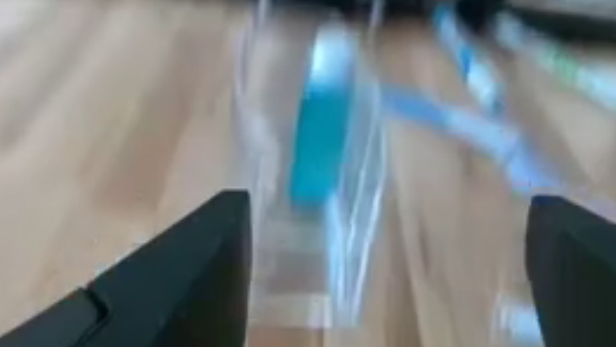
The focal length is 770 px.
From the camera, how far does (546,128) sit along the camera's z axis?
1.855ft

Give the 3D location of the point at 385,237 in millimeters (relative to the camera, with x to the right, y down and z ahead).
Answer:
(42, 34, 416)

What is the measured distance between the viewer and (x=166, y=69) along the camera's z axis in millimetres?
565

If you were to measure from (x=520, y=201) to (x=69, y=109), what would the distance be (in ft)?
0.955

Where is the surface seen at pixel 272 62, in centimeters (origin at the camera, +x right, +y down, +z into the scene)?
(-2.8, -8.9, 60.5)

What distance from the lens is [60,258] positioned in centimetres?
36.7

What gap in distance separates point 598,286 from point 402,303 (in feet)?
0.951

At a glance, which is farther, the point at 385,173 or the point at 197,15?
the point at 197,15

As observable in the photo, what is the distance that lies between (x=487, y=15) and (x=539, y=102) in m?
0.176

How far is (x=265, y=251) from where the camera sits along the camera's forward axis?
393 mm

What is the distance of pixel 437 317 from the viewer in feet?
1.200

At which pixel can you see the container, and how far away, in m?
(329, 159), 0.417 m

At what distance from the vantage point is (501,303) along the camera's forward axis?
381 mm

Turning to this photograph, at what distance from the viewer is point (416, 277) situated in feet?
1.283

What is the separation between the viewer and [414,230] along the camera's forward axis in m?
0.427

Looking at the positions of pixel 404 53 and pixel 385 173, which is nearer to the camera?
pixel 385 173

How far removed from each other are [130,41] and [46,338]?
0.563 metres

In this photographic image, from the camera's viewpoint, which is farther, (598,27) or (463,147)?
(598,27)
